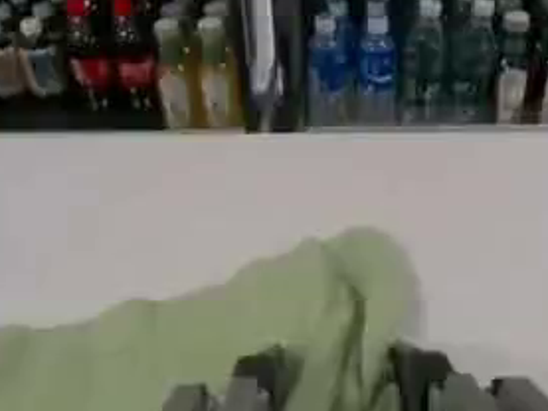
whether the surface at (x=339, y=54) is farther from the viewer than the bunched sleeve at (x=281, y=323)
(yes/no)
yes
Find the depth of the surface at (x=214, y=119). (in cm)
114.6 centimetres
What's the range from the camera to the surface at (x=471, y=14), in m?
1.007 metres
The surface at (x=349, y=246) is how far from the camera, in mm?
275 millimetres
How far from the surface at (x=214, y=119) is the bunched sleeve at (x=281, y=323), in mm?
926 millimetres
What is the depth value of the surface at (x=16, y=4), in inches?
45.9 inches
